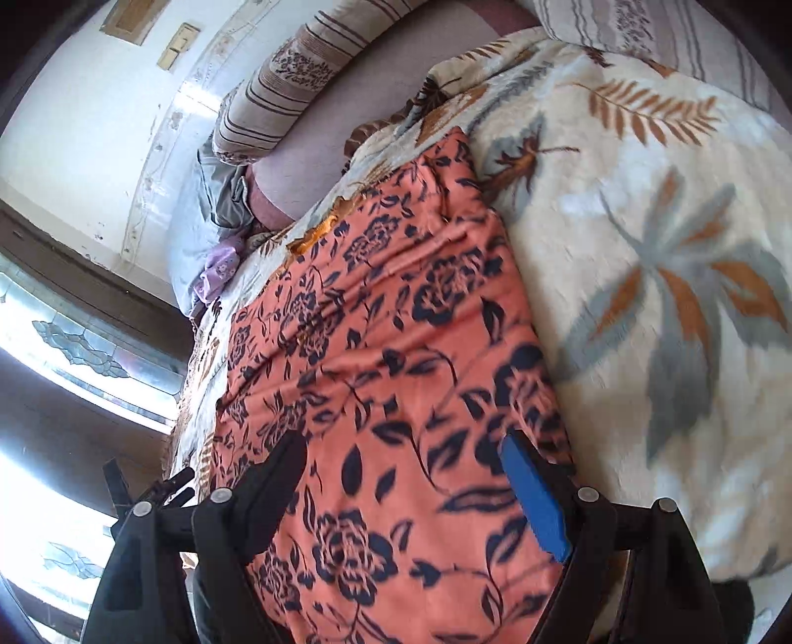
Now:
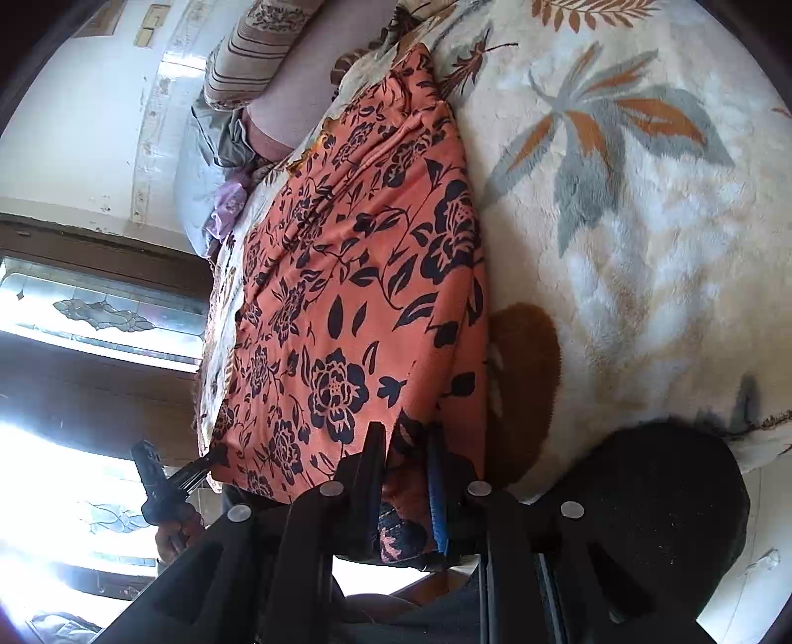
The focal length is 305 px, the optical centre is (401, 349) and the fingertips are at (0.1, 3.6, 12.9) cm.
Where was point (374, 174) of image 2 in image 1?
[400, 289]
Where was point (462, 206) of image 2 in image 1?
[543, 388]
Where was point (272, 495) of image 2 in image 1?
[265, 612]
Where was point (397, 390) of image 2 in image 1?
[436, 576]
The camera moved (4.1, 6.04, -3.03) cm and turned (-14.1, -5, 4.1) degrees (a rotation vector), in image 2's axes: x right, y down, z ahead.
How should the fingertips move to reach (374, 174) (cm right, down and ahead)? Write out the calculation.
Match in image 1: (400, 289)
Lens distortion: too large to triangulate
Depth ≈ 26.2 cm
Right of the camera ≈ -2.6 cm
Down from the camera ≈ -17.0 cm
Offset = (right, down, depth) − fingertips = (-2.6, -17.0, 26.2) − (0.1, 3.6, 12.9) = (-2.7, -20.6, 13.3) cm
Between the fingers? no
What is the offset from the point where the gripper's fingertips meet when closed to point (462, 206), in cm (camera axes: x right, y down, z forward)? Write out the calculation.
Match in image 1: (543, 388)
Lens distortion: small
Without the rotation = (543, 388) rotated by (14.1, 5, -4.1) degrees = (577, 301)
Parallax in x = 577 − 462 = 115 px
Pixels from centre = 577 − 401 = 176 px
Depth = (focal length × move right − pixels from centre × move ahead) ÷ parallax = (305 × 4.1 − 176 × (-3.03)) ÷ 115 = (1250.5 − (-533.28)) ÷ 115 = 1783.78 ÷ 115 = 15.5 cm
Right of the camera ≈ 3.4 cm
Down from the camera ≈ -8.0 cm
Offset = (right, down, depth) − fingertips = (3.4, -8.0, 15.5) − (0.1, 3.6, 12.9) = (3.3, -11.6, 2.6) cm
Between the fingers? no
